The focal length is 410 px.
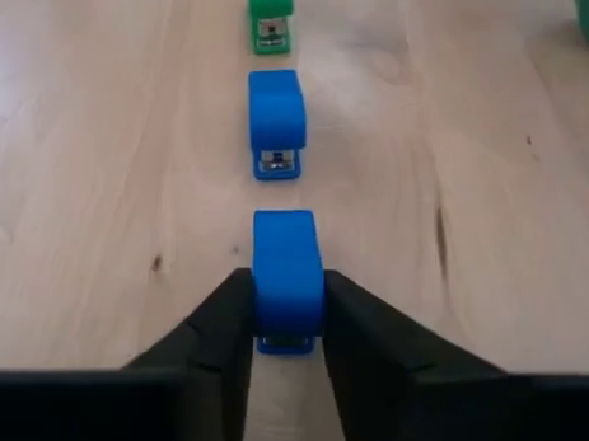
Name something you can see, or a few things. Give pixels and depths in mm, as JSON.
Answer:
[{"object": "blue stapler", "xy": [286, 273], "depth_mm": 99}]

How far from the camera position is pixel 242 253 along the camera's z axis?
0.126m

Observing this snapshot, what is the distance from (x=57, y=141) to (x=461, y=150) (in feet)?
0.474

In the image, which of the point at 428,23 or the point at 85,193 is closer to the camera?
the point at 85,193

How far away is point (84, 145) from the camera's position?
0.143 meters

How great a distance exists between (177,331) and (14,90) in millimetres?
145

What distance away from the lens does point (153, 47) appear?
168 millimetres

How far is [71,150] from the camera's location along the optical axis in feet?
0.465

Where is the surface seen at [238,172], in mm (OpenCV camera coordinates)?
(-20, -17, 141)

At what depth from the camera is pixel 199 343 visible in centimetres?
6.5

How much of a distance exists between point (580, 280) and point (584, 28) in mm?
102

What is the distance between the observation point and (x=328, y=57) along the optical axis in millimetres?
169

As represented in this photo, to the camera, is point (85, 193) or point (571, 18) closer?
point (85, 193)

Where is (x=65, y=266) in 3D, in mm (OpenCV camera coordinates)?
(-71, 14, 121)

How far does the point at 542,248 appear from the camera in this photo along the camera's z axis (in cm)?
13.3

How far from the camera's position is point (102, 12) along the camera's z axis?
17.9 centimetres
